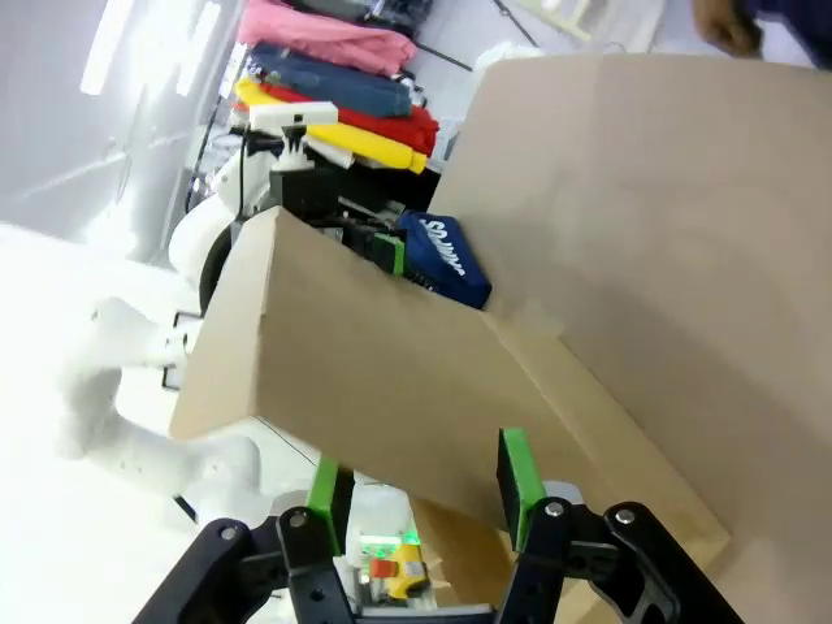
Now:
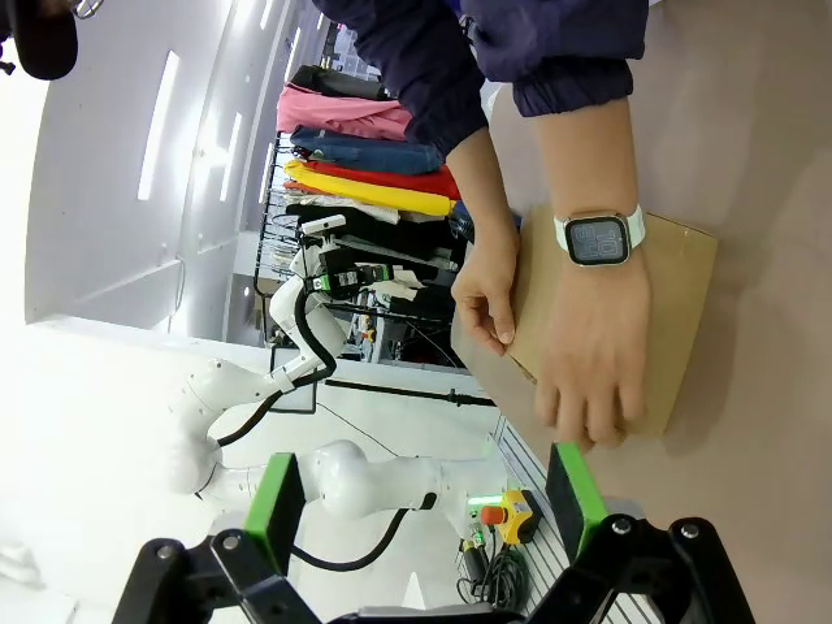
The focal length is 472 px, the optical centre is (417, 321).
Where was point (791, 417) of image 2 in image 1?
out of view
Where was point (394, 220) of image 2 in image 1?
[346, 164]
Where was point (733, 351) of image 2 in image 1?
out of view
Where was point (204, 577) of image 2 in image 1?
on the gripper
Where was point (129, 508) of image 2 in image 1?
[31, 448]
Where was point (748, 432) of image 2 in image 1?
out of view
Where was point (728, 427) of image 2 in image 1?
out of view
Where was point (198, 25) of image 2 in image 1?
out of view
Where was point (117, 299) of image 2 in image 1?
[52, 197]
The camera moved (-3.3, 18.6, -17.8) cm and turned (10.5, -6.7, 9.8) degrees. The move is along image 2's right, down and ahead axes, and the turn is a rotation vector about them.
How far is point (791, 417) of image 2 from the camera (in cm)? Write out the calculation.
Match in image 1: out of view, so can't triangulate
Depth: about 24.5 cm
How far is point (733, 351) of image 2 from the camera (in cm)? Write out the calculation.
Match in image 1: out of view, so can't triangulate
Depth: about 30.9 cm
